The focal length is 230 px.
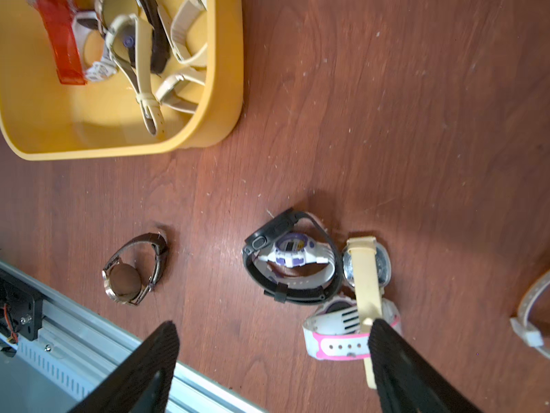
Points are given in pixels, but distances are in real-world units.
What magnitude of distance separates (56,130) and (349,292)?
330 millimetres

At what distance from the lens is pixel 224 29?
0.482 feet

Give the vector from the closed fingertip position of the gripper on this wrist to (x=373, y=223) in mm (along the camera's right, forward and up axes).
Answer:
(73, 79, 38)

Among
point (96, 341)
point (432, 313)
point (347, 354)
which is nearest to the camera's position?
point (347, 354)

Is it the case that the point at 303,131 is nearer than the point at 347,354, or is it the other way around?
the point at 347,354

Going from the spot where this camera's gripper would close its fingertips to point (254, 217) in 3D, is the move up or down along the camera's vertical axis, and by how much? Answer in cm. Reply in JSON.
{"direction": "up", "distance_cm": 4.1}

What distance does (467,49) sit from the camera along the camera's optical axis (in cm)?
14.6

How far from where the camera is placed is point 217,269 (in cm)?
22.6

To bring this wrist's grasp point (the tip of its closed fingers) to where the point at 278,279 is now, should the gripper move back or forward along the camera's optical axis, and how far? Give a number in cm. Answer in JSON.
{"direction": "forward", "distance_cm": 9.1}

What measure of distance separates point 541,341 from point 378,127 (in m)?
0.154

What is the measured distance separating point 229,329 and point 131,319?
0.131 meters

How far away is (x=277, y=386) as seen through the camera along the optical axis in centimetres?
21.7

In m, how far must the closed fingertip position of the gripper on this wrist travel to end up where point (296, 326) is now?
0.121

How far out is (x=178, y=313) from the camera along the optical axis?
24.8cm

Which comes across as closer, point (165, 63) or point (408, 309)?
point (408, 309)

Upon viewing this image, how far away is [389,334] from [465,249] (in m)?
0.117

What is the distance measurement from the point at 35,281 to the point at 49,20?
312mm

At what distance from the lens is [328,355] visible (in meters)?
0.146

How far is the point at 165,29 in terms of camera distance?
0.200 metres

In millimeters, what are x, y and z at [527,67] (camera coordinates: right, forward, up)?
(152, 137, 78)

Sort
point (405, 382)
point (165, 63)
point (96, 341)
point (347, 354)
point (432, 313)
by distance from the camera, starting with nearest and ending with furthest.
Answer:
point (405, 382)
point (347, 354)
point (432, 313)
point (165, 63)
point (96, 341)

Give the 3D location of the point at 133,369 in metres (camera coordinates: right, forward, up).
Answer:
(-0.042, 0.070, -0.046)

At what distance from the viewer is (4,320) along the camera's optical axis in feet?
1.136

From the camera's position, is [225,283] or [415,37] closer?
[415,37]

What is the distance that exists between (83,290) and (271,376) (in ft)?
0.847

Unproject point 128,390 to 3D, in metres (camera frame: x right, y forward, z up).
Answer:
(-0.042, 0.067, -0.049)

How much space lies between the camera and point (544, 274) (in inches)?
5.67
